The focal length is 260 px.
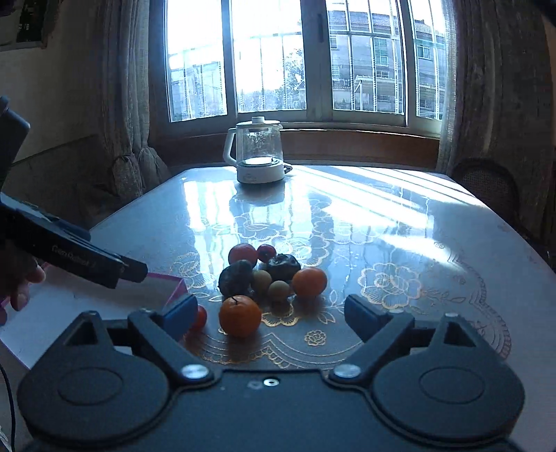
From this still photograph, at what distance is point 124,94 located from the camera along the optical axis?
101.7cm

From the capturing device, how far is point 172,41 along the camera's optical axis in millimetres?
1134

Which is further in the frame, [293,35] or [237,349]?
[293,35]

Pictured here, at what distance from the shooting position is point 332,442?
0.036 metres

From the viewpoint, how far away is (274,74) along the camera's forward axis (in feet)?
3.893

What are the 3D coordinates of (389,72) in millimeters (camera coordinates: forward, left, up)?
(1068, -619, 884)

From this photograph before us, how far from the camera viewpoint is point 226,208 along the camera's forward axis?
1.773 feet

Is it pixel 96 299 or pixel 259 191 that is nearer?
pixel 96 299

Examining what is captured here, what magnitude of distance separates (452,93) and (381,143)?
45.2 centimetres

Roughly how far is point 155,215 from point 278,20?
1.281m

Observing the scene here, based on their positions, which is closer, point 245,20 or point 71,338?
point 71,338

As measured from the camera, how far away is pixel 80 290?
299 mm

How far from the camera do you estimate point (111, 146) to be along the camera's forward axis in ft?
3.616

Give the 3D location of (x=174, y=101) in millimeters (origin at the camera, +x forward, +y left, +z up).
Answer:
(1293, 584, 806)

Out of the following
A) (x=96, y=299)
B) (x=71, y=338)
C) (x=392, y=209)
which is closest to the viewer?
(x=71, y=338)

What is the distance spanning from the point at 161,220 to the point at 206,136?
91.0 centimetres

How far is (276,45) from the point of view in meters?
1.118

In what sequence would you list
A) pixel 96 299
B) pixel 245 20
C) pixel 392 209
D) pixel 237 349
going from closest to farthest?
pixel 237 349 < pixel 96 299 < pixel 392 209 < pixel 245 20

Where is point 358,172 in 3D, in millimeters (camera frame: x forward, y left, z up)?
(763, -264, 205)

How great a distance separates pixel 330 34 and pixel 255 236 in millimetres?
1260

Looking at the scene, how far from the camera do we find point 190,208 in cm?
55.7

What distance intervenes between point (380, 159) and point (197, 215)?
0.964 metres

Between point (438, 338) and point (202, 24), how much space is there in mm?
1683
